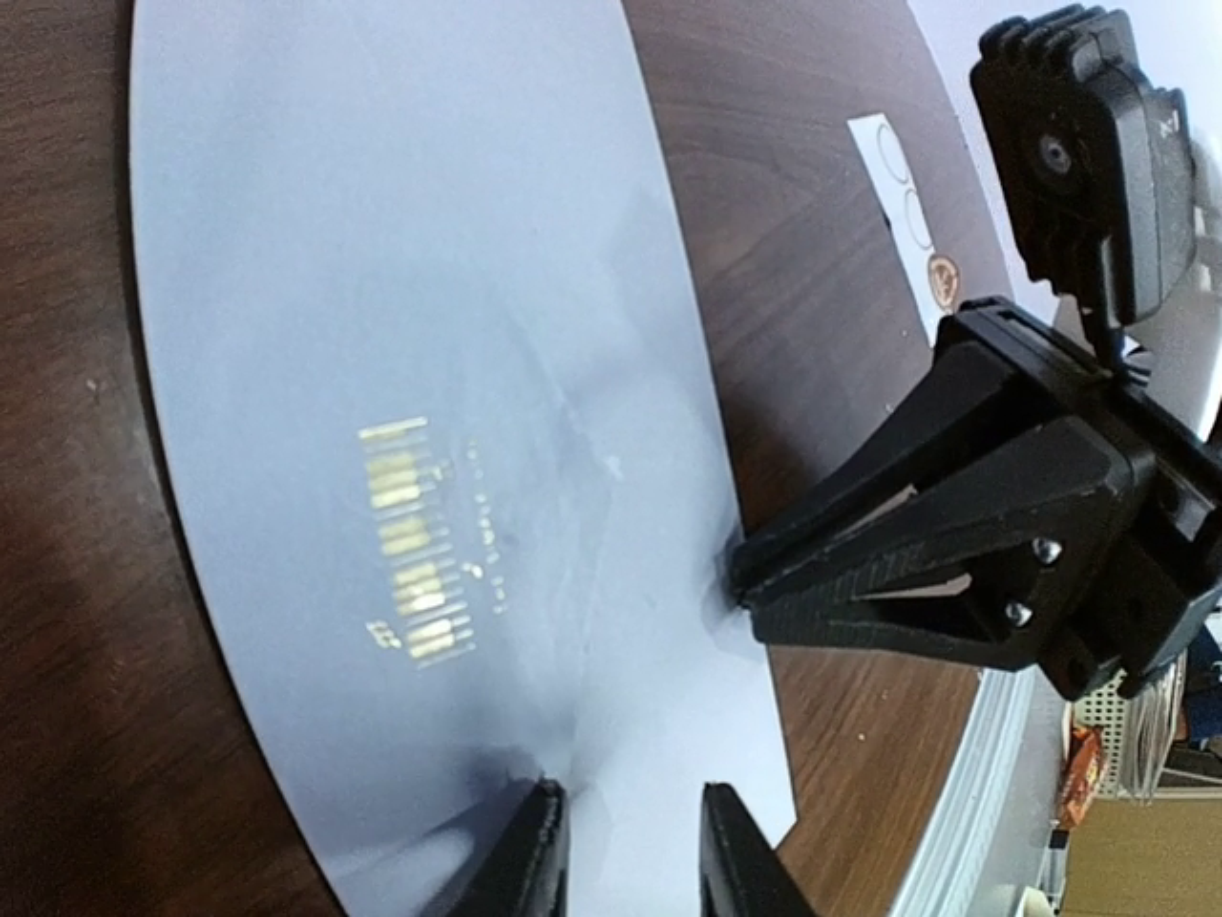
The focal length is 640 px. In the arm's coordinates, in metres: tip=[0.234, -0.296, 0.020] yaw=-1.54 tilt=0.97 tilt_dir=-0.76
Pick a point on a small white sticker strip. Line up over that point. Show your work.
Small white sticker strip: at (883, 151)
Spot straight below the gripper: (570, 791)
Offset right in the image ≈ 0.187 m
Offset up in the image ≈ 0.247 m
Image right, in the arm's axes = (cos(yaw), sin(yaw)) = (cos(-1.54), sin(-1.54)) = (0.031, -1.000)
Image up, in the arm's axes = (-sin(yaw), cos(yaw)) = (1.000, 0.031)
Move = offset right * image right + offset up * image up = 0.187 * (0.031, -1.000) + 0.247 * (1.000, 0.031) = (0.253, -0.179) m
Goal = tip + move = (0.234, -0.296) + (0.253, -0.179) = (0.487, -0.475) m
Length of the move = sqrt(0.253^2 + (-0.179)^2) = 0.310 m
Lined up already (within 0.02 m)? 0.310 >= 0.02, so no
